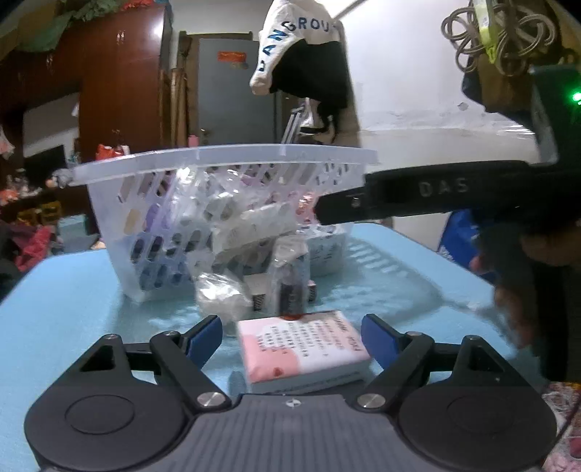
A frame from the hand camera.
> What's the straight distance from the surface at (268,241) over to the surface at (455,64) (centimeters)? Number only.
82.0
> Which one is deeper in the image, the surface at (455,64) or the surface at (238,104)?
surface at (238,104)
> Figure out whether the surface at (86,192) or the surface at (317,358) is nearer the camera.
surface at (317,358)
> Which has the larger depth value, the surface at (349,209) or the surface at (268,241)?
surface at (268,241)
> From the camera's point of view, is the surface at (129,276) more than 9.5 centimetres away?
yes
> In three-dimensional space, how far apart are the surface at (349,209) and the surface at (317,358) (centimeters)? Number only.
8.1
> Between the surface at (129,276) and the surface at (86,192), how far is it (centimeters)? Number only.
236.2
